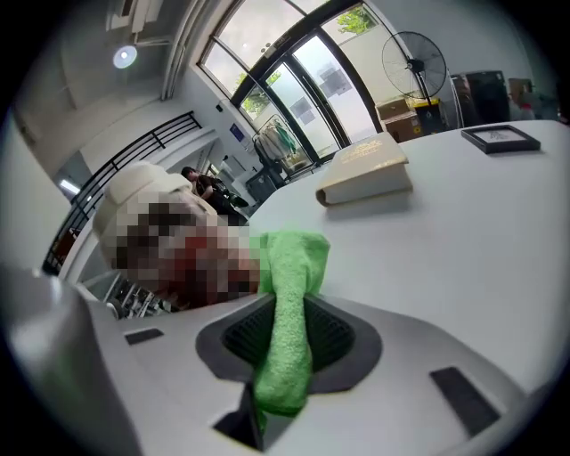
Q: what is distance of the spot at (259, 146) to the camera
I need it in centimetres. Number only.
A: 275.9
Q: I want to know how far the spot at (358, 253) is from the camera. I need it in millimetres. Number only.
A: 154
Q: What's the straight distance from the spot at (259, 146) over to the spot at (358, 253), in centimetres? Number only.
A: 330.0
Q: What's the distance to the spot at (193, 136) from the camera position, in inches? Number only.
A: 106.9
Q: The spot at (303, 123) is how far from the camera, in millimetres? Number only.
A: 2516
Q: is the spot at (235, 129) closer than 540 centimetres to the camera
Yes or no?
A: Yes
